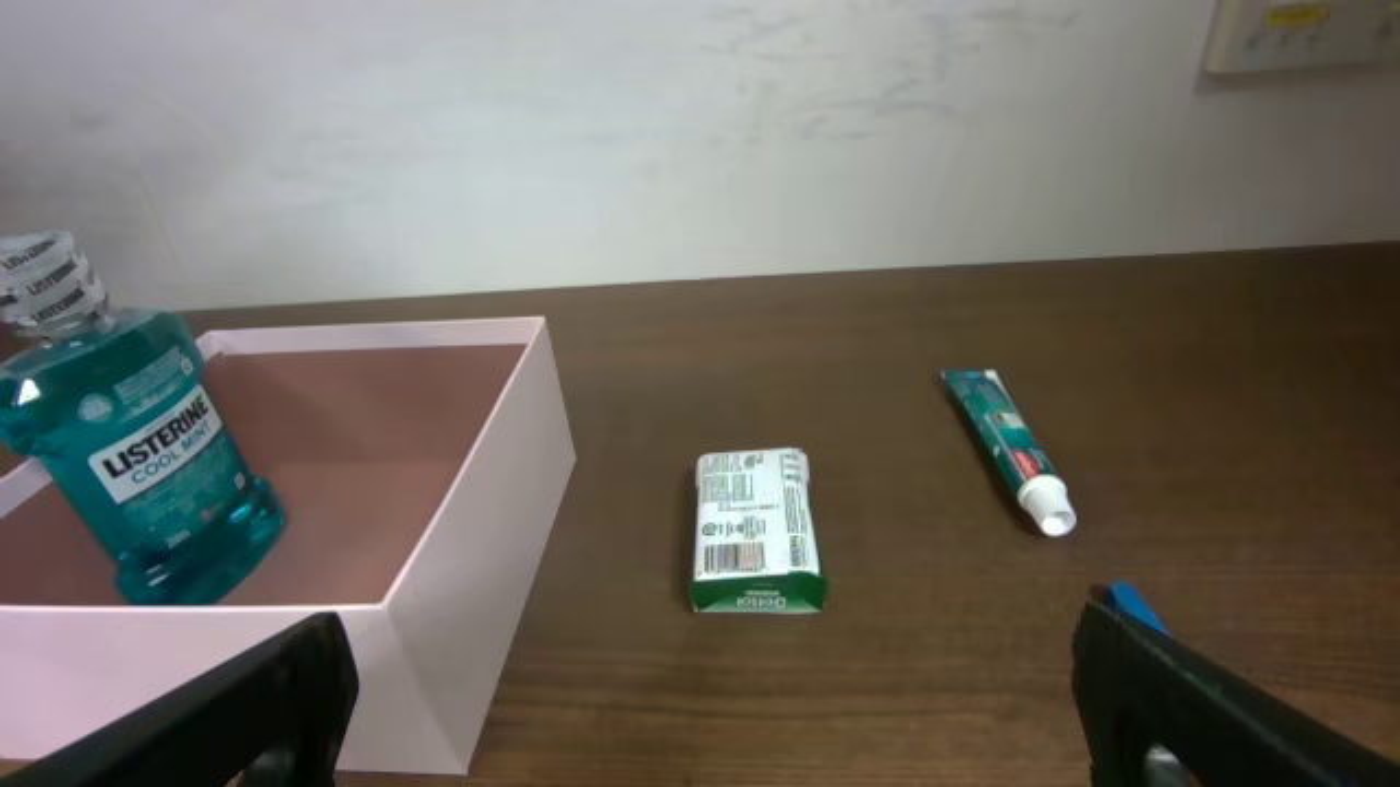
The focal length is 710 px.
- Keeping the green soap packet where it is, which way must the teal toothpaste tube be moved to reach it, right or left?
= left
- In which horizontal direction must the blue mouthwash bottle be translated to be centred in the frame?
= right
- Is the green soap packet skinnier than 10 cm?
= yes
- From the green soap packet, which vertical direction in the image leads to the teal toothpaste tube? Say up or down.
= up
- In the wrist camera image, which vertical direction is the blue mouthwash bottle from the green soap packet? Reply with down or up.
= up
